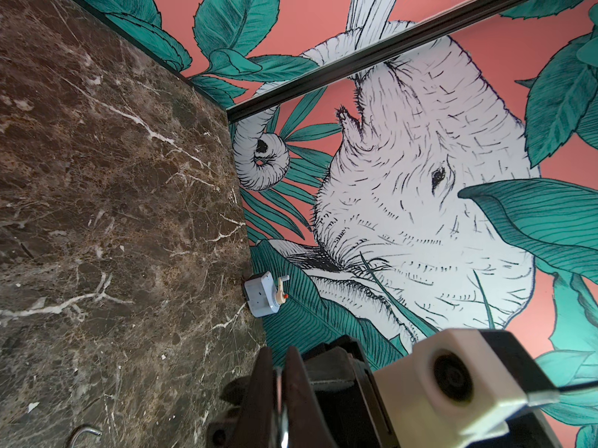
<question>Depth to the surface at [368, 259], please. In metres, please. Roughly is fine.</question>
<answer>0.66</answer>
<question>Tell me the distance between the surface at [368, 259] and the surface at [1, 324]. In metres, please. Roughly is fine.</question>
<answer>0.63</answer>
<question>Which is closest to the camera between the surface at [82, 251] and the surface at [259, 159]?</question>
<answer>surface at [82, 251]</answer>
